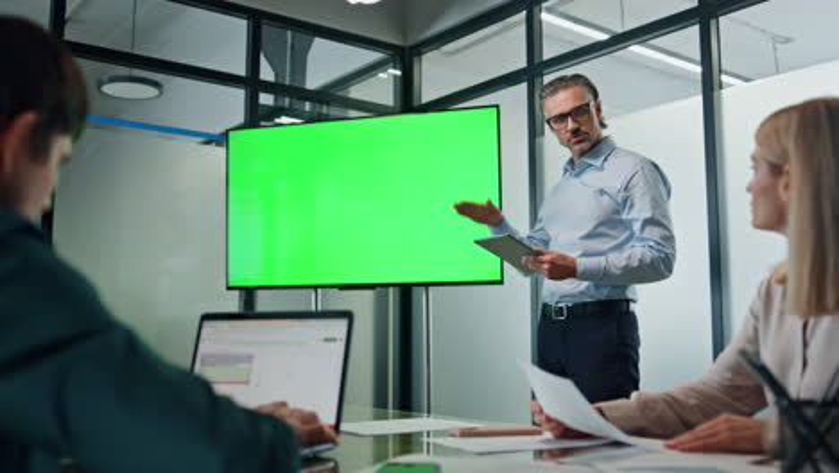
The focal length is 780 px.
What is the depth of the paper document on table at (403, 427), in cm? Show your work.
Edges: (341, 431), (473, 422)
Real span ≈ 29.9 cm
Span in the image = sqrt((473 - 341)^2 + (431 - 422)^2) = 132 px
Depth = focal length * real span / span in the image = 780 * 29.9 / 132 = 176.7 cm
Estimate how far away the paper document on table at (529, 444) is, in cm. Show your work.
Edges: (431, 443), (608, 440)
Real span ≈ 30.9 cm
Span in the image = sqrt((608 - 431)^2 + (443 - 440)^2) = 177 px
Depth = focal length * real span / span in the image = 780 * 30.9 / 177 = 136.2 cm
